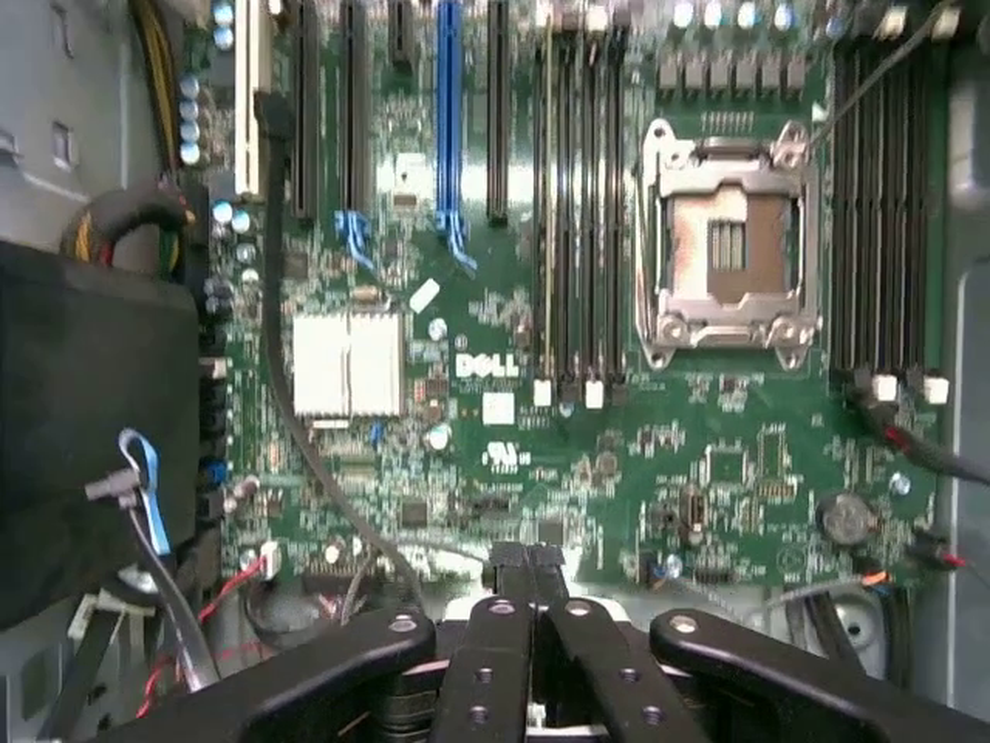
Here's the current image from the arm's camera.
With respect to the heatsink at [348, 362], is the motherboard at [590, 290] on the right or the left as seen in the photo? Answer: right
Assess: is the heatsink too wide for a finger spread of 2.4cm? Answer: yep
Toward which side of the frame must the processor socket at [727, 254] be moved to get to the heatsink? Say left or right. Answer: left
